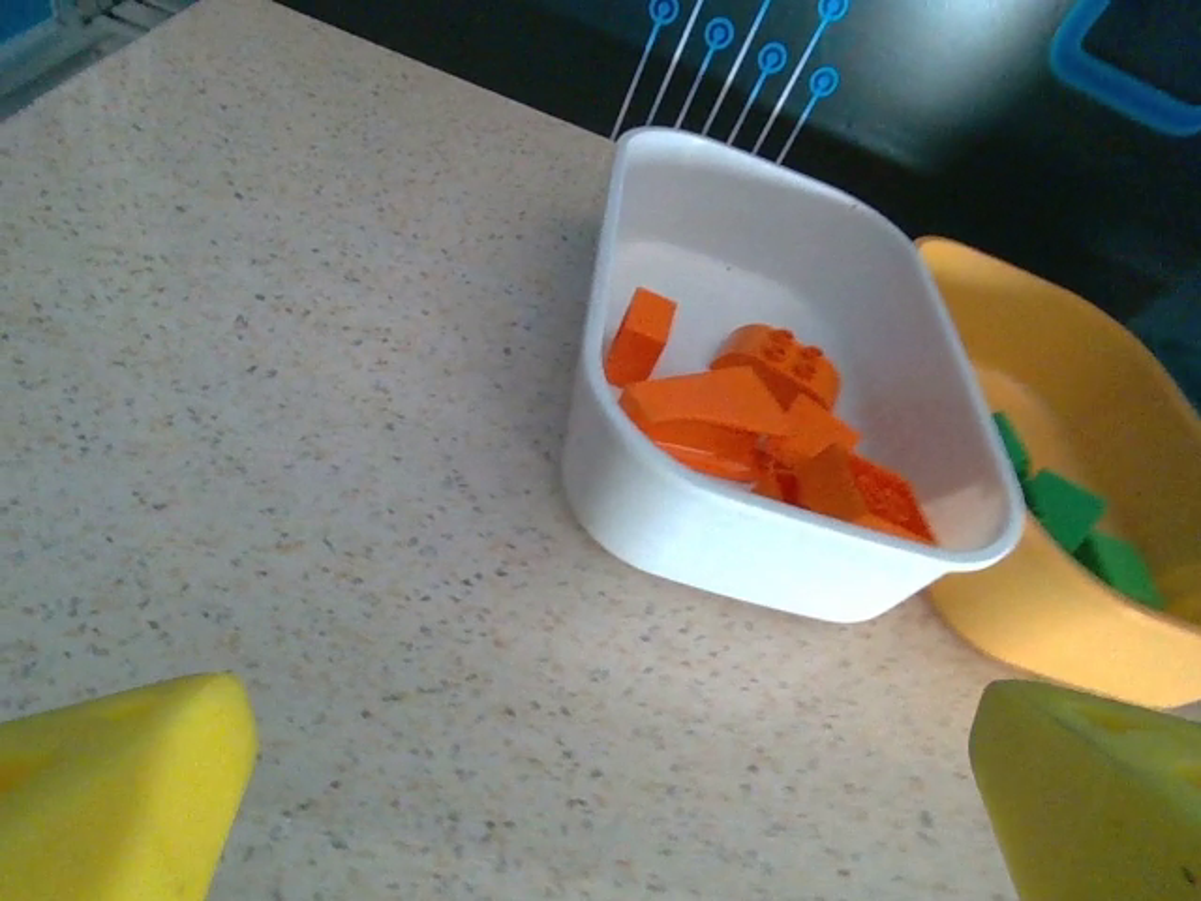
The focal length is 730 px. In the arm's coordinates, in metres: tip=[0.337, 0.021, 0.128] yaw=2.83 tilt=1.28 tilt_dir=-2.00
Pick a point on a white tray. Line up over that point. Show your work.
White tray: at (751, 554)
Where the gripper would land: below the picture
Error right in the picture ≈ 0.076 m
Error up in the picture ≈ 0.098 m
Picture right, in the arm's axes = (cos(yaw), sin(yaw)) = (cos(2.83), sin(2.83)) = (-0.952, 0.307)
Picture up, in the arm's axes = (-sin(yaw), cos(yaw)) = (-0.307, -0.952)
Move = error right × picture right + error up × picture up = 0.076 × (-0.952, 0.307) + 0.098 × (-0.307, -0.952) = (-0.102, -0.070) m
New position = tip + move = (0.337, 0.021) + (-0.102, -0.070) = (0.235, -0.049) m
Distance to move = √((-0.102)² + (-0.070)²) = 0.124 m
Lined up before the move (within 0.02 m)? 0.124 ≥ 0.02, so no
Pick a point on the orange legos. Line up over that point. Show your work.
Orange legos: at (751, 404)
Where the gripper would land: below the picture
Error right in the picture ≈ 0.089 m
Error up in the picture ≈ 0.178 m
Picture right, in the arm's axes = (cos(yaw), sin(yaw)) = (cos(2.83), sin(2.83)) = (-0.952, 0.307)
Picture up, in the arm's axes = (-sin(yaw), cos(yaw)) = (-0.307, -0.952)
Move = error right × picture right + error up × picture up = 0.089 × (-0.952, 0.307) + 0.178 × (-0.307, -0.952) = (-0.139, -0.142) m
New position = tip + move = (0.337, 0.021) + (-0.139, -0.142) = (0.198, -0.121) m
Distance to move = √((-0.139)² + (-0.142)²) = 0.199 m
Lined up before the move (within 0.02 m)? 0.199 ≥ 0.02, so no
